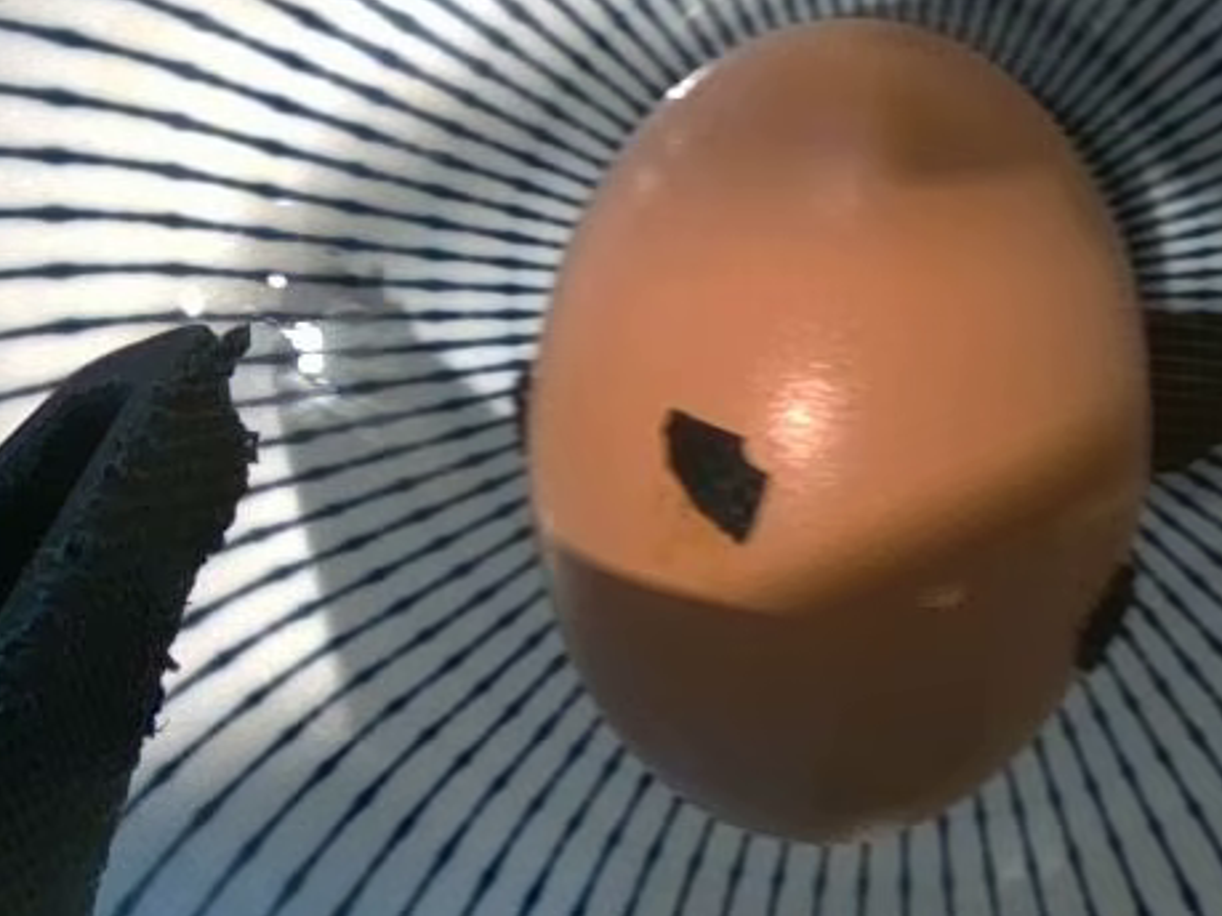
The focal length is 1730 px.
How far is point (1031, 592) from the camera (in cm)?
11.0
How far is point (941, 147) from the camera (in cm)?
10.4
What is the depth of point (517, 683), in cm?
15.8
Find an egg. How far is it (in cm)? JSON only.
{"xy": [837, 408], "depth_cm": 10.2}
